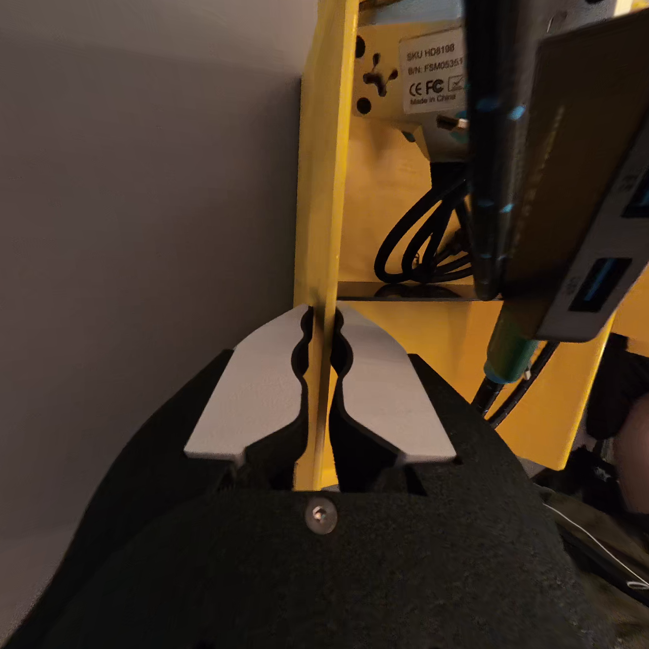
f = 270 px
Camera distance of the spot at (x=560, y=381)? 0.209 m.
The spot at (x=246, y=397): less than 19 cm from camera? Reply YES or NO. YES.
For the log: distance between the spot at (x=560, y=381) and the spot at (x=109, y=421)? 0.331 m.
